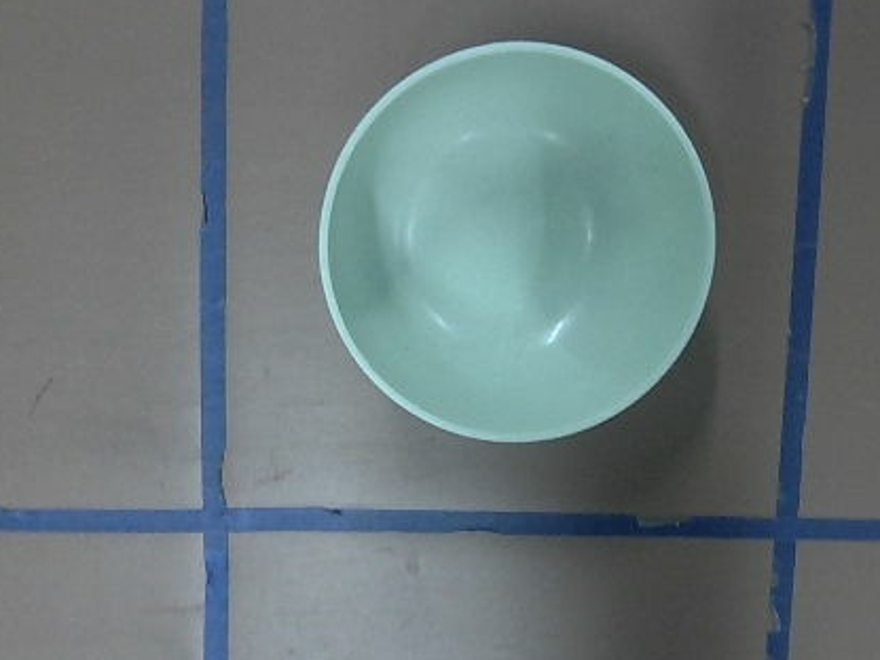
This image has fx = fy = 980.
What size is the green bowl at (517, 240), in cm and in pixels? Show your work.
Actual size ≈ 13.9 cm
Edge pixels: (518, 43), (518, 441)
Size in the image = 441 − 43 = 398 px
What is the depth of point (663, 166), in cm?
36.1
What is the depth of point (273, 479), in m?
0.41
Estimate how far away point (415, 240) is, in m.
0.39
